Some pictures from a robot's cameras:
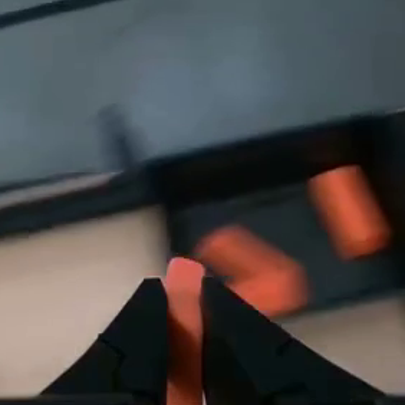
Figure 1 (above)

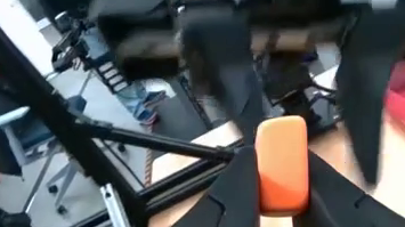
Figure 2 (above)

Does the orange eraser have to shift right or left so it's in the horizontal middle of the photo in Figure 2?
left
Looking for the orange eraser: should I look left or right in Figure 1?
right
